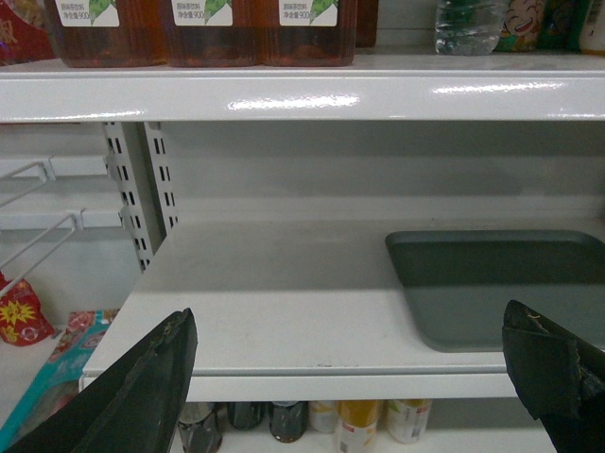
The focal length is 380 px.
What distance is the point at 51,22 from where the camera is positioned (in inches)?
10.94

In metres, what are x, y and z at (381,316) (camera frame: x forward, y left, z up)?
(0.471, -0.087, -0.104)

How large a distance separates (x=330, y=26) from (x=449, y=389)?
36.6 centimetres

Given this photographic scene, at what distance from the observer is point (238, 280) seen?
541 millimetres

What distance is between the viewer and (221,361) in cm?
41.4

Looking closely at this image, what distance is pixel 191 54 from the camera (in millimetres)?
292

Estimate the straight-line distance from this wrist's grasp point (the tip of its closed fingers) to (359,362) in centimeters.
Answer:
33.5

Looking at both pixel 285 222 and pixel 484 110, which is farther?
pixel 285 222

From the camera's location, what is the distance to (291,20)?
282 mm

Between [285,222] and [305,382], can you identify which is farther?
[285,222]

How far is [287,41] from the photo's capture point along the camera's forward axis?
11.31 inches

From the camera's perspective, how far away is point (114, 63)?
29.1 cm

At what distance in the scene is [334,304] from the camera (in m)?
0.493

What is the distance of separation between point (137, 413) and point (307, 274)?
479 millimetres

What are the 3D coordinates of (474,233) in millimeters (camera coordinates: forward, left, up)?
(635, -272, -1)

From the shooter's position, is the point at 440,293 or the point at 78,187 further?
the point at 78,187

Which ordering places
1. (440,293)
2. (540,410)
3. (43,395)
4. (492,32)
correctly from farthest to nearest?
(43,395), (440,293), (492,32), (540,410)

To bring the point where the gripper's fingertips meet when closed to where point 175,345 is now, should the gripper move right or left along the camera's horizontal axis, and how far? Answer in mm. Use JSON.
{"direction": "left", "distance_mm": 40}

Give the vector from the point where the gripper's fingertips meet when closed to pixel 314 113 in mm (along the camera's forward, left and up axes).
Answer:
(179, 6, 110)

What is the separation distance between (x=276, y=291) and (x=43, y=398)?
0.433 m

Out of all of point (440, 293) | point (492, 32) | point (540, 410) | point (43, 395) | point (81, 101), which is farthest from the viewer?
point (43, 395)

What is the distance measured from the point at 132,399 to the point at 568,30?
54.7 cm

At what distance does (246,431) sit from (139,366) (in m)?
0.644

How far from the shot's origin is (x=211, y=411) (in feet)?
1.849

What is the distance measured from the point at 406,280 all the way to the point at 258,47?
352mm

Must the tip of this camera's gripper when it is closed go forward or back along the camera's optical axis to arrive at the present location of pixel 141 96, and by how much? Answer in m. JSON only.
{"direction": "forward", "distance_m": 0.169}

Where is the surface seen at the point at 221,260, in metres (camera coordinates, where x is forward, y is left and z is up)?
(0.585, 0.137, -0.043)
